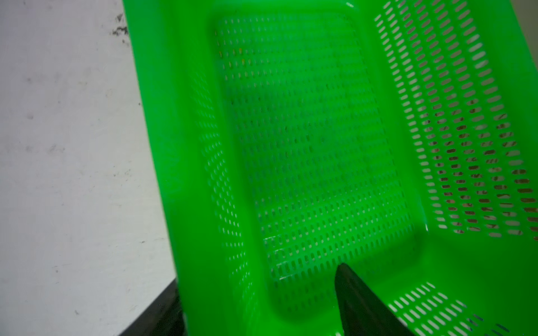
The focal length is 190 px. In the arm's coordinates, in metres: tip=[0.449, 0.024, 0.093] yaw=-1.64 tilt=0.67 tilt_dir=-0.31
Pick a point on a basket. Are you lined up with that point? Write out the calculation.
Basket: at (306, 130)
Spot straight below the gripper: (251, 245)
Error right in the image ≈ 0.052 m
Error up in the image ≈ 0.097 m
Image right, in the arm's axes = (cos(yaw), sin(yaw)) = (cos(-1.64), sin(-1.64)) = (-0.069, -0.998)
Image up, in the arm's axes = (-sin(yaw), cos(yaw)) = (0.998, -0.069)
Move = error right × image right + error up × image up = 0.052 × (-0.069, -0.998) + 0.097 × (0.998, -0.069) = (0.093, -0.059) m
Target = tip + move = (0.449, 0.024) + (0.093, -0.059) = (0.542, -0.035) m
Distance to move = √(0.093² + (-0.059)²) = 0.110 m
Lined up (within 0.02 m)? 0.110 ≥ 0.02, so no
